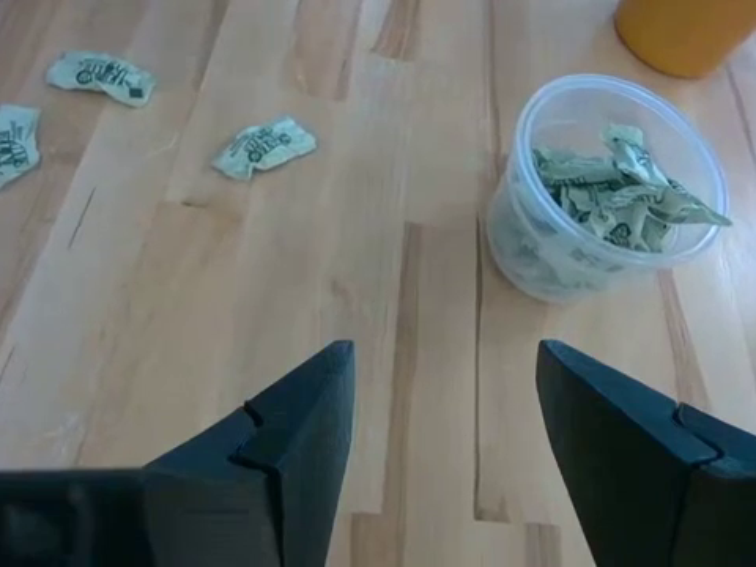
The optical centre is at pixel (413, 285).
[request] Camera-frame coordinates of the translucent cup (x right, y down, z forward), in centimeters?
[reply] 6.9, -1.0, 24.2
